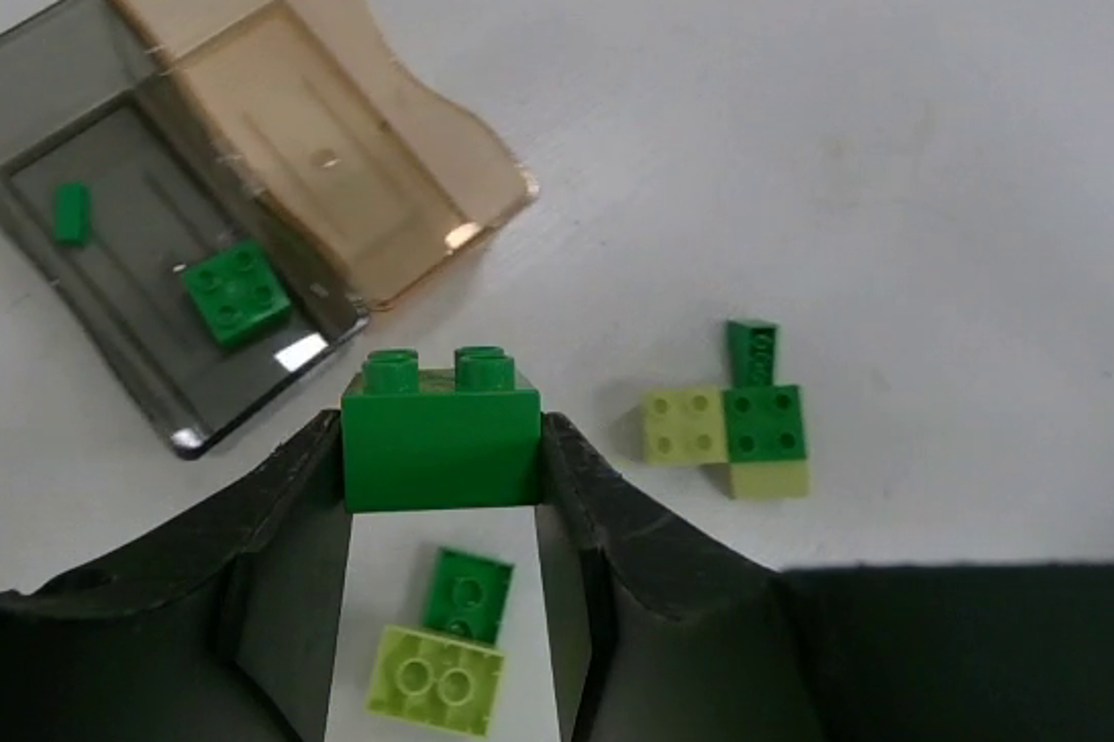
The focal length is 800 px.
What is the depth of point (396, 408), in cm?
13.1
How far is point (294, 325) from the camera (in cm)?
33.6
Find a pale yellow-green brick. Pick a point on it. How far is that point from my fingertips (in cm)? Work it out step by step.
Where the fingertips would meet: at (441, 428), depth: about 14.9 cm
Pale yellow-green brick: at (682, 416), depth: about 32.7 cm
Ahead = object depth - fingertip depth = 32.7 - 14.9 = 17.8 cm
Right of the fingertips: about 9.2 cm
Down from the fingertips: about 1.5 cm
Straight-line distance = sqrt(ahead^2 + right^2 + down^2) = sqrt(17.8^2 + 9.2^2 + 1.5^2) = 20.1 cm
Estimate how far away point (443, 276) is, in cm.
35.4
